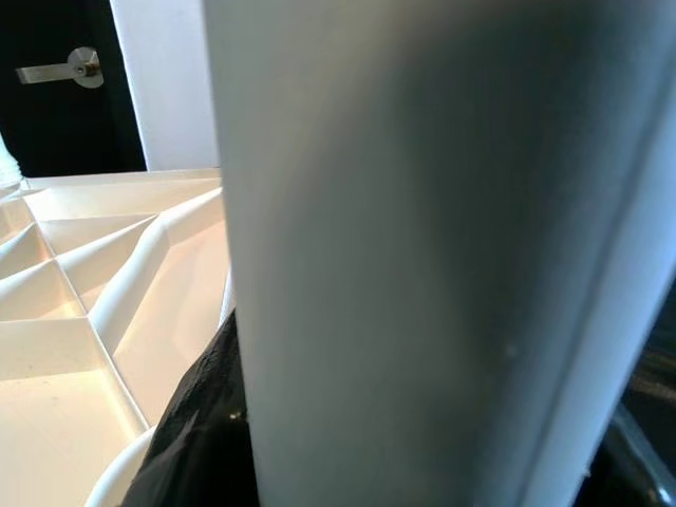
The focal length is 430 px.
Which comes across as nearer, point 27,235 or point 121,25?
point 27,235

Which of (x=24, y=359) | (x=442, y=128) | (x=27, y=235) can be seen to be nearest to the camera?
(x=442, y=128)

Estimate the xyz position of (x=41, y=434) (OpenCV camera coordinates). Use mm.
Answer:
(-115, 72, 165)

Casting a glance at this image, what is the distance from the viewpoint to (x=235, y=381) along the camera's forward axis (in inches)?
2.58

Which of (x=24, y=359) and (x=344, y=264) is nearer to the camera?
(x=344, y=264)

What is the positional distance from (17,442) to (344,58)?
0.642ft

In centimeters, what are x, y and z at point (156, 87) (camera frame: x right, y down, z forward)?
(-27.0, -24.1, 63.2)

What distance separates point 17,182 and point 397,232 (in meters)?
0.533

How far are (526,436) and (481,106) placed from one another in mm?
46

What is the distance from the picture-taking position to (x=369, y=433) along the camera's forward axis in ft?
0.194

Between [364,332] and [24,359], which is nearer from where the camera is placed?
[364,332]

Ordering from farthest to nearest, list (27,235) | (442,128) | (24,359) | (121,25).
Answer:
(121,25) → (27,235) → (24,359) → (442,128)

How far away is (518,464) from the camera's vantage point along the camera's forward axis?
6.1 cm

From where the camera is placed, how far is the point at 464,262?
47 mm

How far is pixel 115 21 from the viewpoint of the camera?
23.74 inches

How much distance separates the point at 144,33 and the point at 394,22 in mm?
702

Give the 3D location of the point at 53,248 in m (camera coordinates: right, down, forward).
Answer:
(-0.207, 0.000, 0.308)

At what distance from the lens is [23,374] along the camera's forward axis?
195 mm

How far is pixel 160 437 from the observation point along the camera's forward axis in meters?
0.060

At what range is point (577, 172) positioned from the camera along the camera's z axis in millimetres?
42

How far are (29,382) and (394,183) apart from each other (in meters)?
0.218

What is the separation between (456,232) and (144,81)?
70.2cm

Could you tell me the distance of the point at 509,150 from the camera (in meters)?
0.042
